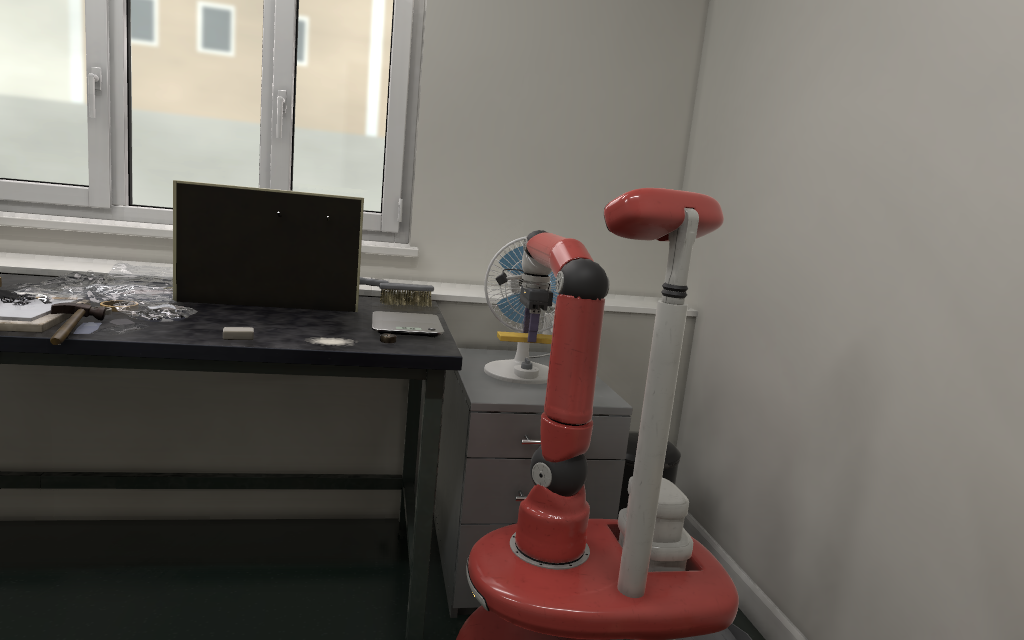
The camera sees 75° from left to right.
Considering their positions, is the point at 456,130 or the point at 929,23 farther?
the point at 456,130

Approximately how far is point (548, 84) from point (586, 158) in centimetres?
28.5

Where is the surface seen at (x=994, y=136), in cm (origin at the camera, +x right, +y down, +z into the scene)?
(88.7, -33.7, 121.9)

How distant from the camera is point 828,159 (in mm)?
1665

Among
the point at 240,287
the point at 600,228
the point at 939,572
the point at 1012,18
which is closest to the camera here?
the point at 1012,18

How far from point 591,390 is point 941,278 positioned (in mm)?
731

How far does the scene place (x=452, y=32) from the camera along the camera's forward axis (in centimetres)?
218.7

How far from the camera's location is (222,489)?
2093 millimetres

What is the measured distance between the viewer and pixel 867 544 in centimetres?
146.5

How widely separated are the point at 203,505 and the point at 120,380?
46.4cm

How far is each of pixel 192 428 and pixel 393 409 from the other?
60.9cm

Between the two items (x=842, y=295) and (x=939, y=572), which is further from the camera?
(x=842, y=295)

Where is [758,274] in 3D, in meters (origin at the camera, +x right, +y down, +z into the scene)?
(0.720, -0.133, 1.938)

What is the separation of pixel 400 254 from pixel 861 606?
5.348ft

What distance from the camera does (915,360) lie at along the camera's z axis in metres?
1.365

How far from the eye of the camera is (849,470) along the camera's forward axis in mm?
1532

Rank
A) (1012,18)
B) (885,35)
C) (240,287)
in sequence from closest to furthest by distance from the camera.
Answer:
(1012,18) → (885,35) → (240,287)

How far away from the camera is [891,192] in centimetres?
145.5

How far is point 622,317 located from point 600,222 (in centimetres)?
39.4

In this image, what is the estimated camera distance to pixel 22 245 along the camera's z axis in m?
2.070

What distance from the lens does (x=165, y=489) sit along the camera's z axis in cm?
205.9

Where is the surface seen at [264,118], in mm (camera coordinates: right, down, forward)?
(-824, -671, 2208)

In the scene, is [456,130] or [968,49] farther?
[456,130]
